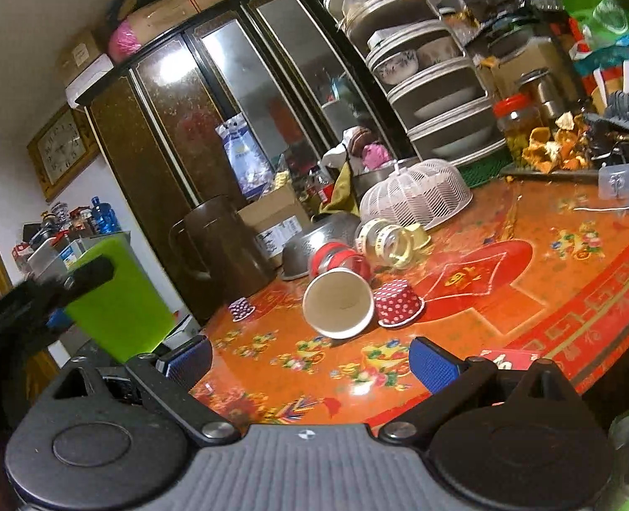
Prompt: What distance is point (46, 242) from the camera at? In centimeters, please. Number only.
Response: 122.5

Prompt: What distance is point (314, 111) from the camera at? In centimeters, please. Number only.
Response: 128.9

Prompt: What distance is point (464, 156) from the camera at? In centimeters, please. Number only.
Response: 60.9

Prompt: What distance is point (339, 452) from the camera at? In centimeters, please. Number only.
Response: 5.0

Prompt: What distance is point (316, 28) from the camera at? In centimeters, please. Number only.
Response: 119.3

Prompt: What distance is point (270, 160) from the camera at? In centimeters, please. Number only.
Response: 129.2

